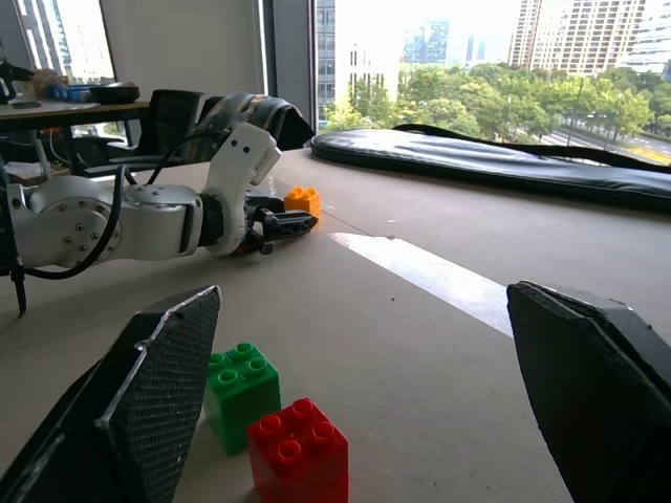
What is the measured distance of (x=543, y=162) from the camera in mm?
626

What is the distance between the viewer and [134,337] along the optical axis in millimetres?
70

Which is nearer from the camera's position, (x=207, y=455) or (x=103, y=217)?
(x=207, y=455)

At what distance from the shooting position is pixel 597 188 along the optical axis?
52.1 centimetres

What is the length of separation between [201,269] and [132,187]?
0.302ft

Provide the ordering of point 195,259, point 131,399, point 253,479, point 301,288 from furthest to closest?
1. point 195,259
2. point 301,288
3. point 253,479
4. point 131,399

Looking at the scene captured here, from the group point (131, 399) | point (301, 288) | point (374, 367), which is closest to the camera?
point (131, 399)

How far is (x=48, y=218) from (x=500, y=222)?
0.41 metres

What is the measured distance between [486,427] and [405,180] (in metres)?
0.46

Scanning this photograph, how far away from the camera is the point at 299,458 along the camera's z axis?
0.509 ft

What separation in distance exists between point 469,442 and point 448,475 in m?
0.02

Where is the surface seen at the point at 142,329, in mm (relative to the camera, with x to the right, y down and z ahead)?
(-33, 13, 73)

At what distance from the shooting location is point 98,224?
291 millimetres

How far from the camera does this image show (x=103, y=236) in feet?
0.95

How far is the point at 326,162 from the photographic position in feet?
2.42

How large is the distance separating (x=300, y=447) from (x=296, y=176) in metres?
0.54

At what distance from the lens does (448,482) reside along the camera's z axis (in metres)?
0.18

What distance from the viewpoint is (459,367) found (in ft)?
0.82

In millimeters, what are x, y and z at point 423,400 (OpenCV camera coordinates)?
(52, 81, 226)

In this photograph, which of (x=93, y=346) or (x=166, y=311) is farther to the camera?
(x=93, y=346)

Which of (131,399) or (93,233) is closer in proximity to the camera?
(131,399)

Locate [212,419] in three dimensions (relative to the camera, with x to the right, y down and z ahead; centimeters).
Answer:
(-5.9, 8.5, 21.2)

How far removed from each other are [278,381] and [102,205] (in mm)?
186
